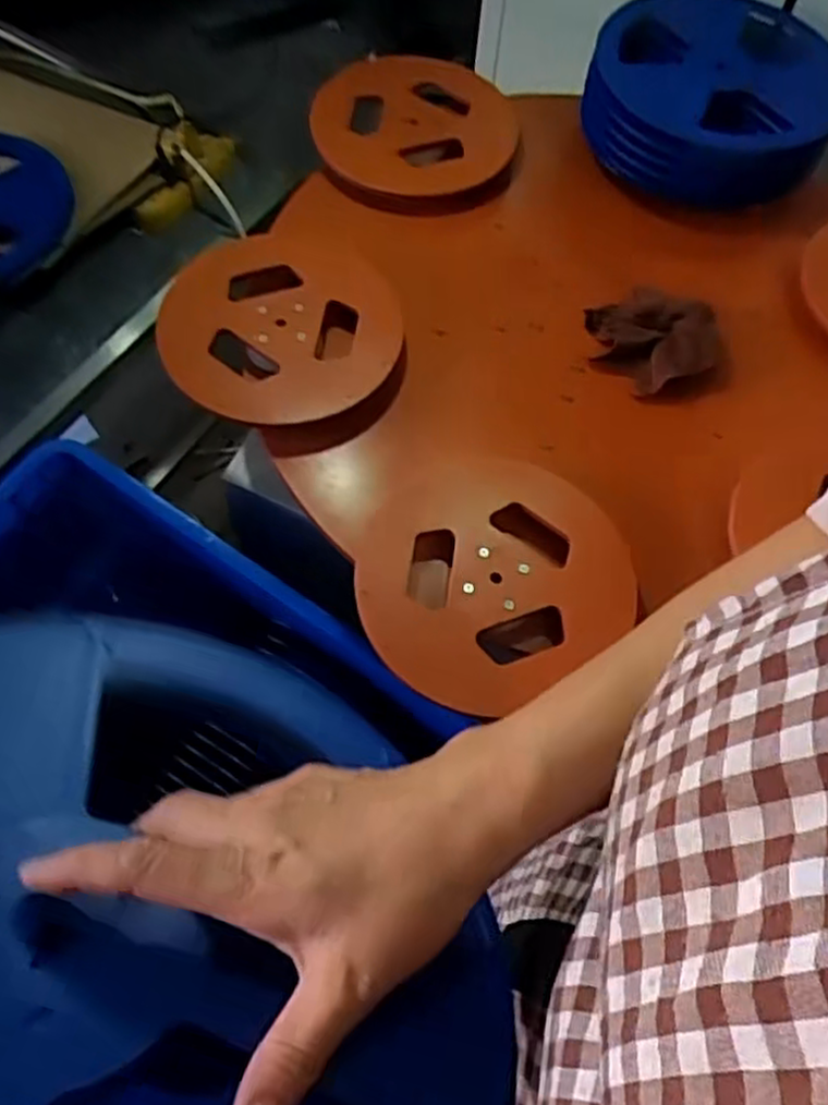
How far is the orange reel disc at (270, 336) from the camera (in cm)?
91.9
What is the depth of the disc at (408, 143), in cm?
106.0
